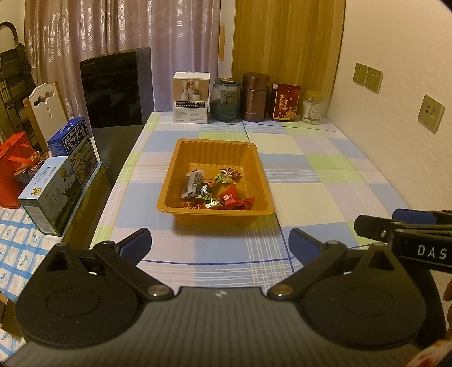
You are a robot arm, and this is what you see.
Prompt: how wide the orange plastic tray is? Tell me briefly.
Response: Close to 21.5 centimetres.

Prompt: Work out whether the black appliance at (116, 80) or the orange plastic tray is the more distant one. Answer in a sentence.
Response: That would be the black appliance.

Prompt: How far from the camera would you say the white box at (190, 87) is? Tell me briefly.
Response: Approximately 71.3 centimetres.

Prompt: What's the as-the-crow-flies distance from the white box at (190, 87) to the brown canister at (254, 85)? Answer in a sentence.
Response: The distance is about 25.0 centimetres.

